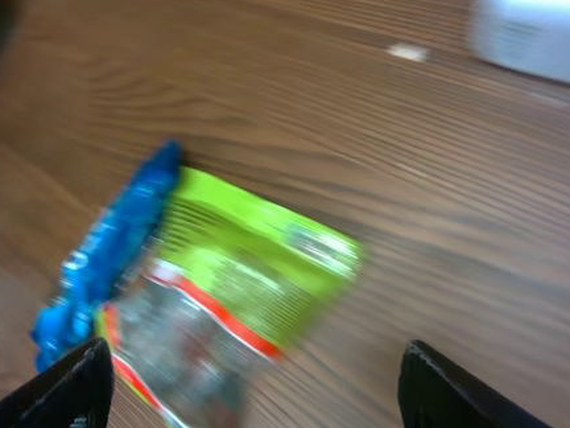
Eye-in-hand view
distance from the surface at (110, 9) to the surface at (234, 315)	32.6cm.
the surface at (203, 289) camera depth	26.8cm.
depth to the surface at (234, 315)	26.4cm.
